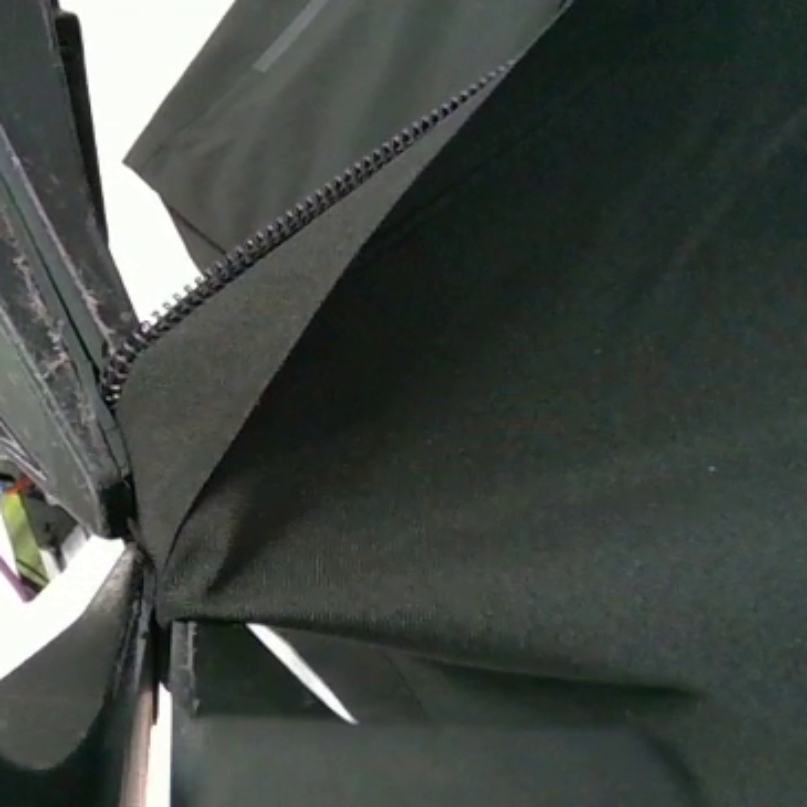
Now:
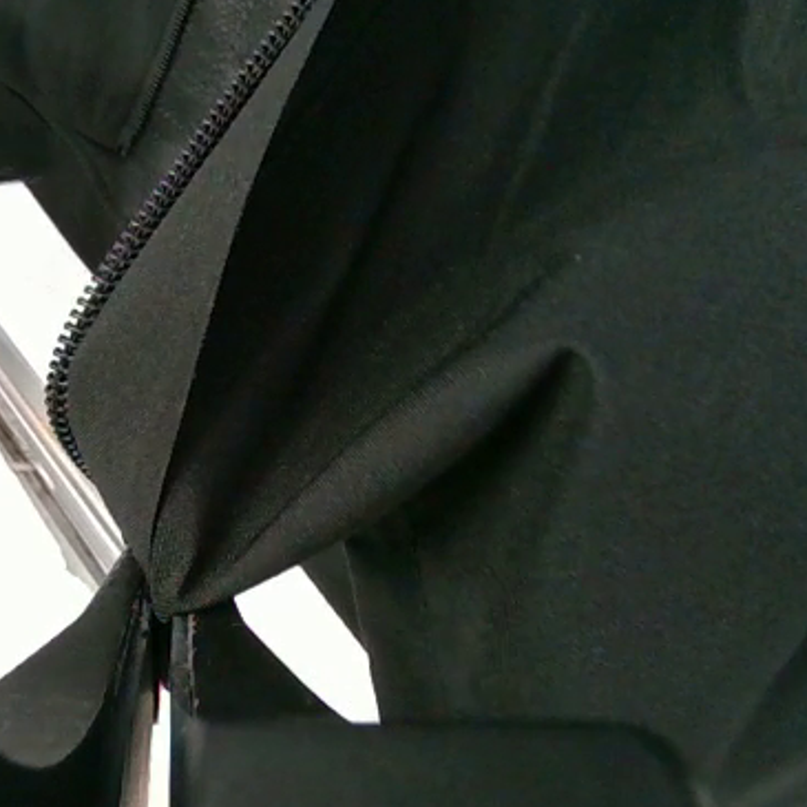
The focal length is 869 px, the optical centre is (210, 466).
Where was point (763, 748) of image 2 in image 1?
out of view
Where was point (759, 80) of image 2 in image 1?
out of view
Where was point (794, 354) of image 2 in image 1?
out of view
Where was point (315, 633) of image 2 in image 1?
out of view
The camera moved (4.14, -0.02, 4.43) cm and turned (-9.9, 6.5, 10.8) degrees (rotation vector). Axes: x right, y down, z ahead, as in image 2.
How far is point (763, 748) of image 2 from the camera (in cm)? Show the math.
Match in image 1: out of view, so can't triangulate
Depth by eye ~ 17.2 cm
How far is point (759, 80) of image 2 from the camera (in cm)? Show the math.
Match in image 1: out of view, so can't triangulate
Depth by eye ~ 17.9 cm
